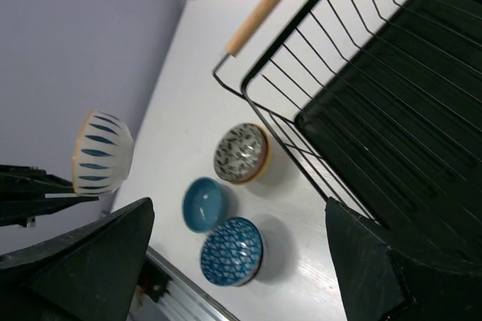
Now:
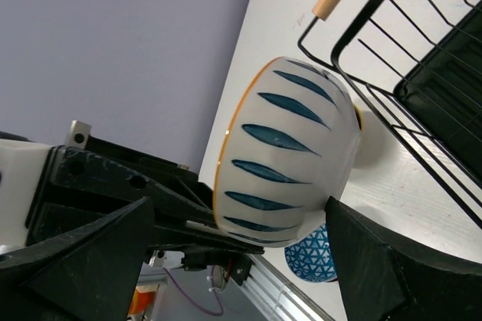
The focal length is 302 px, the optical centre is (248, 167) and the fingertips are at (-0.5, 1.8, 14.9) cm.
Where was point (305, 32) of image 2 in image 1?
[218, 65]
